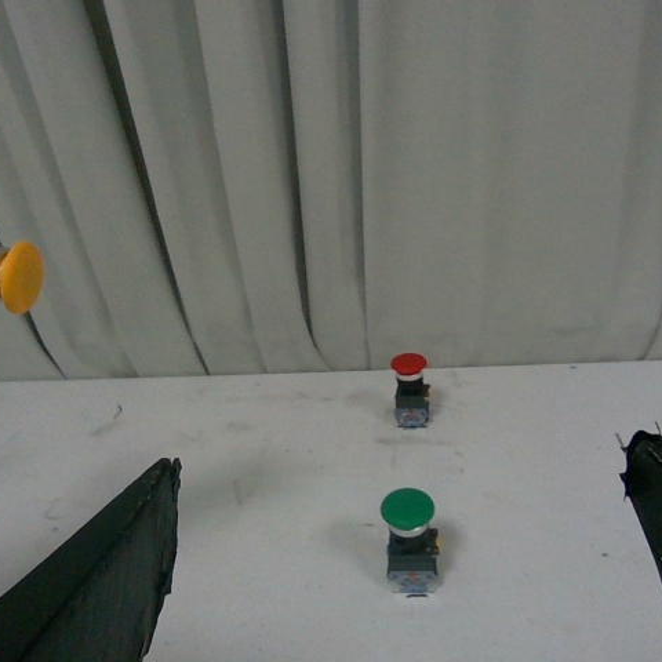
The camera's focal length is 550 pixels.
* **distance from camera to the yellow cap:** 29 centimeters.
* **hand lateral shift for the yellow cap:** Left: 18 centimeters.
